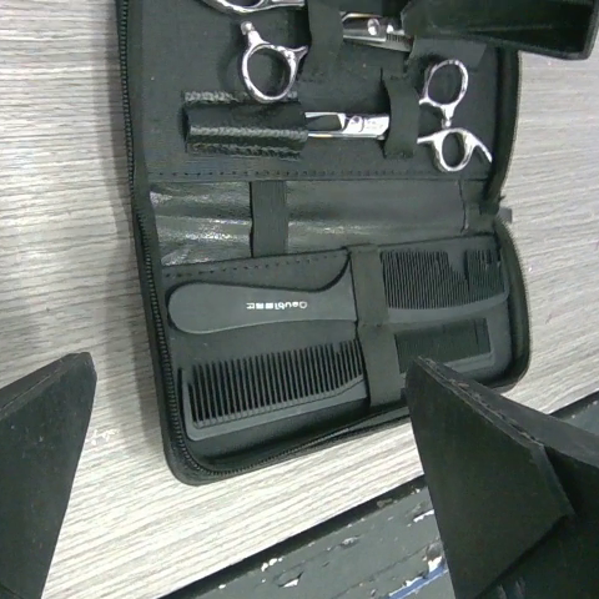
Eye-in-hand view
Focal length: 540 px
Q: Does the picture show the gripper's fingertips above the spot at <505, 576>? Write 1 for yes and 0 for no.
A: 1
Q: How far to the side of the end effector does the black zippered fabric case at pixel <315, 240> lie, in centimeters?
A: right: 3.1 cm
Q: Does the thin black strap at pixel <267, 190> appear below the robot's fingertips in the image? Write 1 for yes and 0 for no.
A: 0
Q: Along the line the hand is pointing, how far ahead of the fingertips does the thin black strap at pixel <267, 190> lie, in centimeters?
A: 11.1 cm
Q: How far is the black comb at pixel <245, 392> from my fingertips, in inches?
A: 3.3 in
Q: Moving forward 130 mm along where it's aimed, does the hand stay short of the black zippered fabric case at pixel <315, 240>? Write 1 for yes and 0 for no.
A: 0
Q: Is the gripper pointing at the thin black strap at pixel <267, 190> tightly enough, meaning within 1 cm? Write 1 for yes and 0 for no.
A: 0
